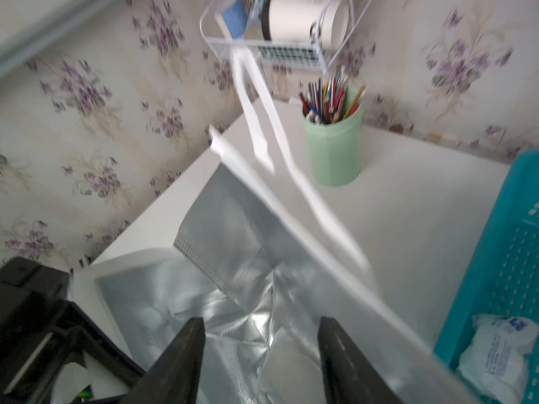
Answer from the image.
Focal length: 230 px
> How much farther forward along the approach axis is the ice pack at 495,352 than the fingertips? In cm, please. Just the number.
8.8
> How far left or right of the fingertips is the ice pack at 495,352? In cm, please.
right 25.4
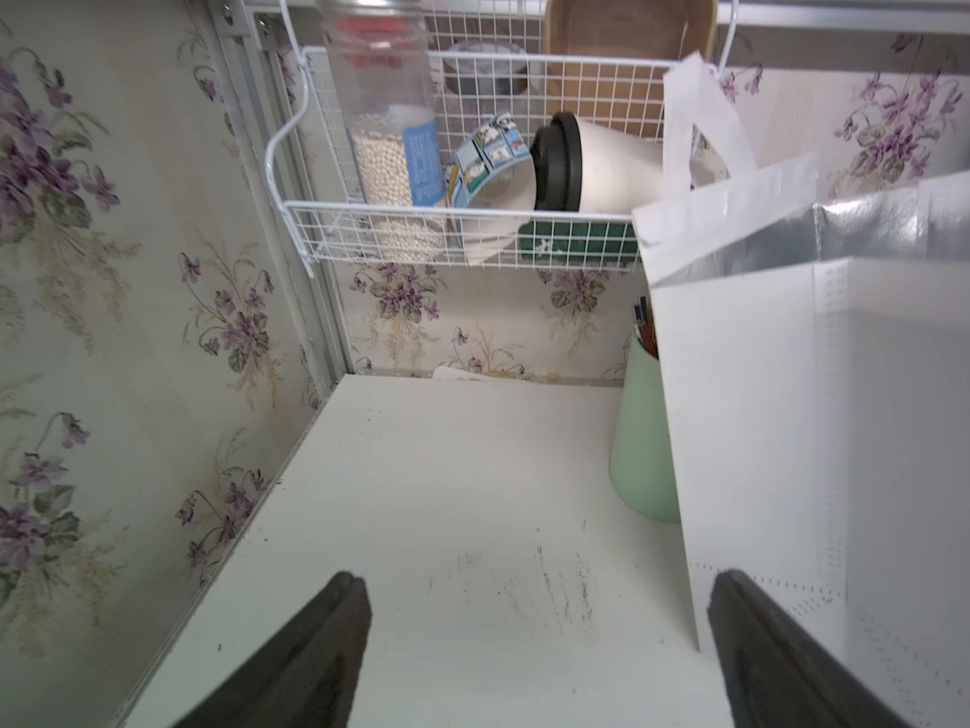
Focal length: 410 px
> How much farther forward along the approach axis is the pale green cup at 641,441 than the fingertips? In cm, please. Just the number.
22.2
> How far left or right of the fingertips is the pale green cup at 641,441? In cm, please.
right 8.6
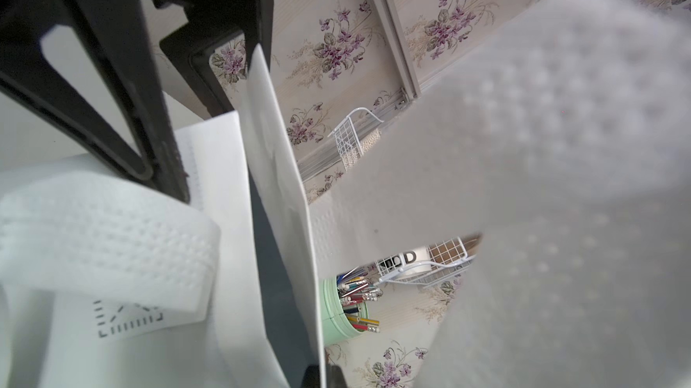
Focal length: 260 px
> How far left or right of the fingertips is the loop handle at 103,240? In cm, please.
left 5.3
